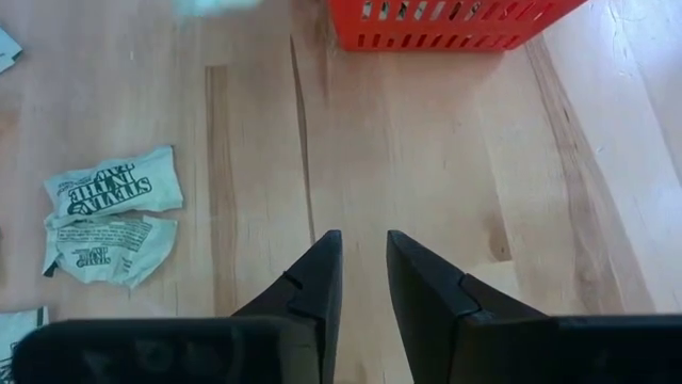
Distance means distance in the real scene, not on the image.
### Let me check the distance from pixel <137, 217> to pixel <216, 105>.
about 6.2 centimetres

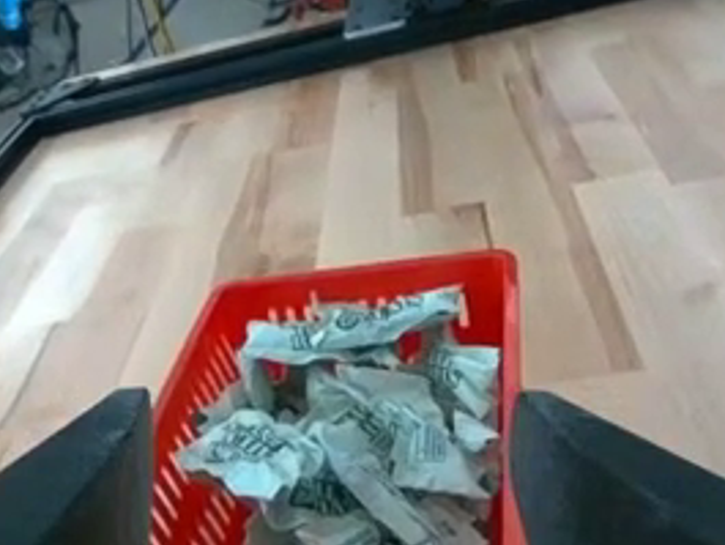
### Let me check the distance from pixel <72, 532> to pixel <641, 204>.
about 30.9 centimetres

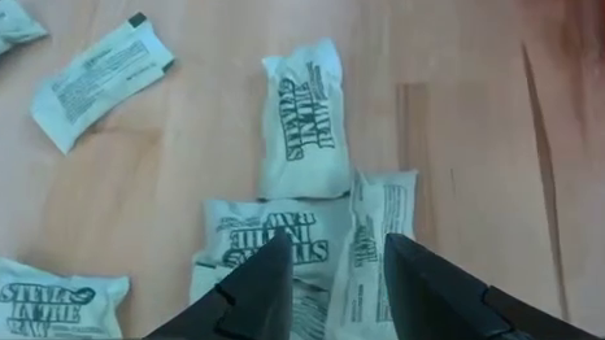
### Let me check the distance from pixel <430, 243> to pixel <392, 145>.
about 3.5 centimetres

